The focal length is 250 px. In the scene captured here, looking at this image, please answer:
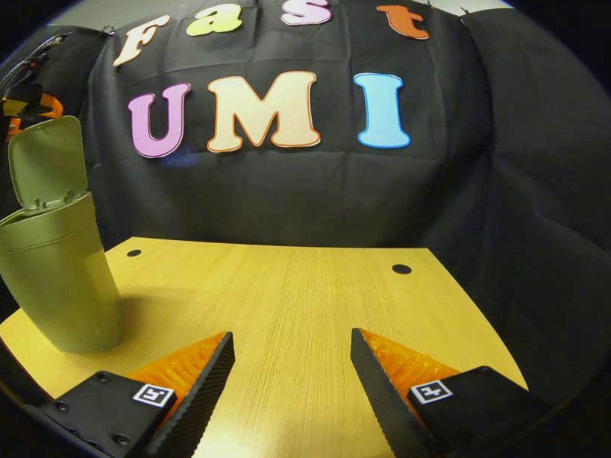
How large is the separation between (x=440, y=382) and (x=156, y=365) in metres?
0.133

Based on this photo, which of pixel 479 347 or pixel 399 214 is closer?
pixel 479 347

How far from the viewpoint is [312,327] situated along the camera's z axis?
414 millimetres

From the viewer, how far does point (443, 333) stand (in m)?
0.376

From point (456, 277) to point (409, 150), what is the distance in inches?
22.62

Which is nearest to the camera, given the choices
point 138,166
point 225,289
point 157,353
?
point 157,353

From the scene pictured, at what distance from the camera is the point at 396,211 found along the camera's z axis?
0.746 meters

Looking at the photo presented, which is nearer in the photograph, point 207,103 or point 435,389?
point 435,389

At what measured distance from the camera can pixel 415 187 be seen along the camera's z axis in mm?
713

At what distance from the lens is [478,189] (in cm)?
70.6

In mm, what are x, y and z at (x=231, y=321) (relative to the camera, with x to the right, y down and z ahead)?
(-138, 195, 417)

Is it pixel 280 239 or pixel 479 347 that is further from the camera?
pixel 280 239

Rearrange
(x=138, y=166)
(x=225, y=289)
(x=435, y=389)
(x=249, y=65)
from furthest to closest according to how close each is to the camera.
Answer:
(x=138, y=166) → (x=249, y=65) → (x=225, y=289) → (x=435, y=389)

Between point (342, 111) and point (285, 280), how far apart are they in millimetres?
568

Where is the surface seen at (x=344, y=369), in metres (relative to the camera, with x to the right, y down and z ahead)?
(0.063, 0.238, 0.311)

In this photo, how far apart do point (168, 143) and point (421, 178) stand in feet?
2.760

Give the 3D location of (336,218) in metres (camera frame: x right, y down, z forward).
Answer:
(0.099, -0.038, 0.766)

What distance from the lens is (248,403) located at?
239 mm

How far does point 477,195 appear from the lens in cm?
71.2

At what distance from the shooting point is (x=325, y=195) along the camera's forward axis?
2.434 feet

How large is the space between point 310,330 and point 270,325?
75 millimetres

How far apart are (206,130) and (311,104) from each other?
1.122 ft

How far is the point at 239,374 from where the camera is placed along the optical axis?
29.2cm
